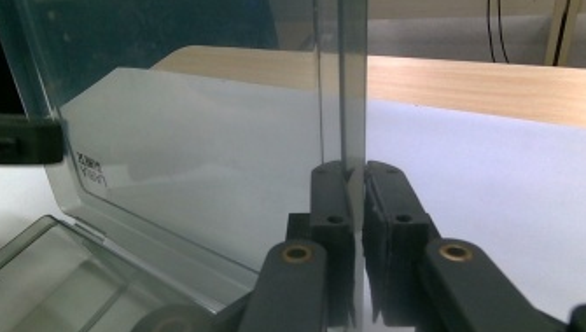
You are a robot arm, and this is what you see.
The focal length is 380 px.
> Depth to the small dark label seen at [90, 161], please. [cm]
22.5 centimetres
> What distance is there between the small dark label seen at [90, 161] and the point at [382, 144], in cm?
17.9 centimetres
> Farther one, the point at [72, 250] or the point at [163, 159]?
the point at [72, 250]
> For this image, determine the depth of the point at [221, 221]. [cm]
18.0 centimetres
